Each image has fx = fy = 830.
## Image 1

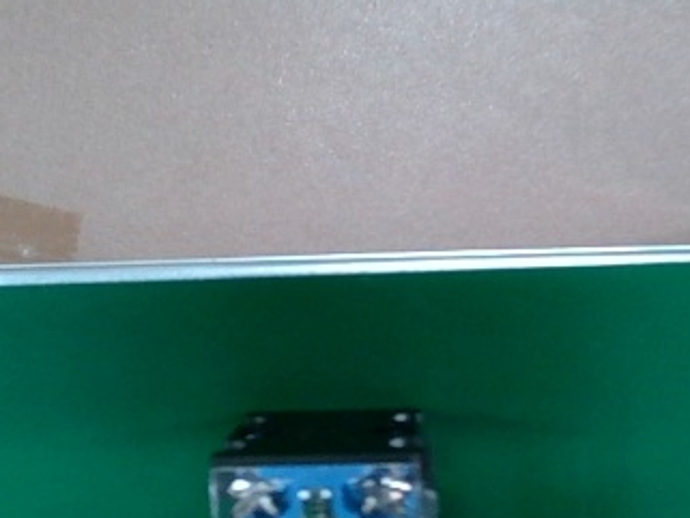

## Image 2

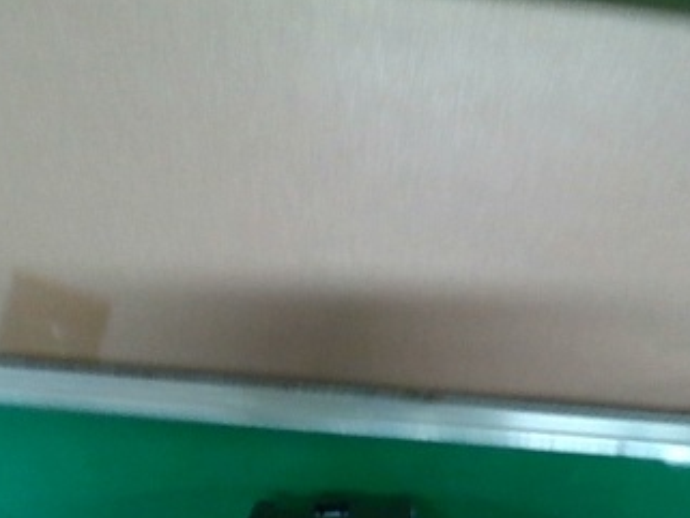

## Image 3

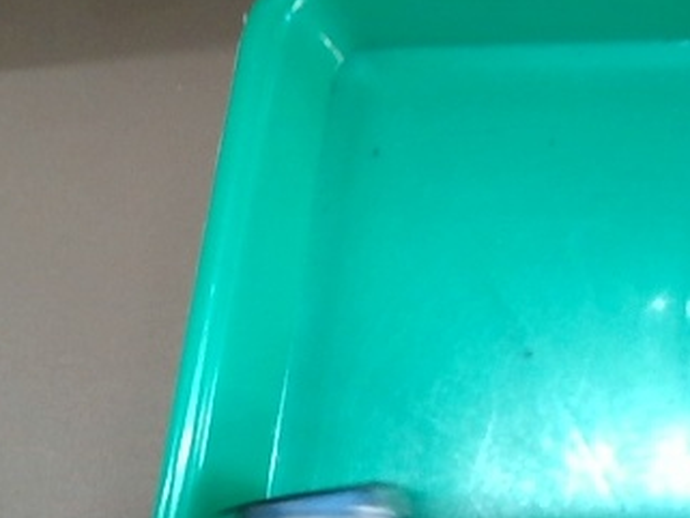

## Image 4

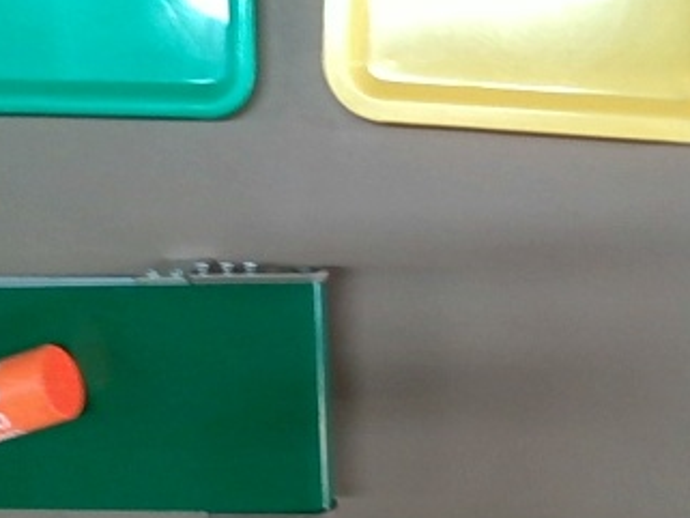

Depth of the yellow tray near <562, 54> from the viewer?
Around 52.5 centimetres.

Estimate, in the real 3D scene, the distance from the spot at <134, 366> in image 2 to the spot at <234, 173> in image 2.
About 6.1 centimetres, straight-line.

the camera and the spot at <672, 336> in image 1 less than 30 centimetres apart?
Yes

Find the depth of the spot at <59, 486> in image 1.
Estimated at 15.8 centimetres.

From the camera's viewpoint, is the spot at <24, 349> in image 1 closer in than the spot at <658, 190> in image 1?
Yes

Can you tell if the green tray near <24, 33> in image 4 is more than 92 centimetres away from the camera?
No

